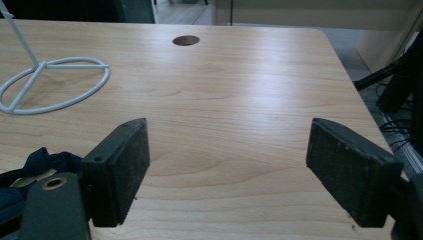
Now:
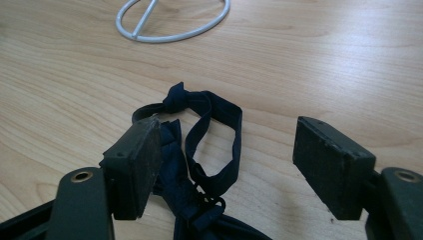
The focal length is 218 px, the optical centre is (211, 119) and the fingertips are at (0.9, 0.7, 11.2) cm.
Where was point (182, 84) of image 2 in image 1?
[43, 149]
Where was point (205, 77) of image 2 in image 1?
[74, 139]
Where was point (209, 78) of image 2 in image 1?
[78, 140]
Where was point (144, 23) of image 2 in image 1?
[22, 97]
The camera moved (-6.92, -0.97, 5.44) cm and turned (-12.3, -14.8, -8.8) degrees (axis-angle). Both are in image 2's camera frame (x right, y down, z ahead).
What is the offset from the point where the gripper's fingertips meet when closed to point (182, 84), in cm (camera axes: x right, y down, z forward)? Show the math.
Match in image 1: (43, 149)
Lens distortion: small
Corrected for the turn = (43, 149) rotated by (12.3, 14.8, 8.8) degrees = (120, 82)
Parallax in x = 120 - 182 = -62 px
Pixels from centre = 120 - 211 = -91 px
Depth = (focal length * move right - pixels from centre * move ahead) / parallax = (218 * (-6.92) - (-91) * 5.44) / (-62) = (-1508.56 - (-495.04)) / (-62) = -1013.52 / (-62) = 16.3 cm
Right of the camera = (x - centre x) * depth / focal length = (182 - 211) * 16.3 / 218 = -2.2 cm
Down from the camera = (y - centre y) * depth / focal length = (84 - 119) * 16.3 / 218 = -2.6 cm
Offset = (right, down, depth) - fingertips = (-2.2, -2.6, 16.3) - (0.9, 0.7, 11.2) = (-3.1, -3.3, 5.1) cm
Is that point where the fingertips would close? no
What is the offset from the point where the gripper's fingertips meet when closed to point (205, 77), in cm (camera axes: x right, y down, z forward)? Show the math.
Match in image 1: (74, 139)
Lens distortion: small
Corrected for the turn = (74, 139) rotated by (12.3, 14.8, 8.8) degrees = (144, 77)
Parallax in x = 144 - 205 = -61 px
Pixels from centre = 144 - 211 = -67 px
Depth = (focal length * move right - pixels from centre * move ahead) / parallax = (218 * (-6.92) - (-67) * 5.44) / (-61) = (-1508.56 - (-364.48)) / (-61) = -1144.08 / (-61) = 18.8 cm
Right of the camera = (x - centre x) * depth / focal length = (205 - 211) * 18.8 / 218 = -0.5 cm
Down from the camera = (y - centre y) * depth / focal length = (77 - 119) * 18.8 / 218 = -3.6 cm
Offset = (right, down, depth) - fingertips = (-0.5, -3.6, 18.8) - (0.9, 0.7, 11.2) = (-1.4, -4.3, 7.6) cm
Is that point where the fingertips would close? no
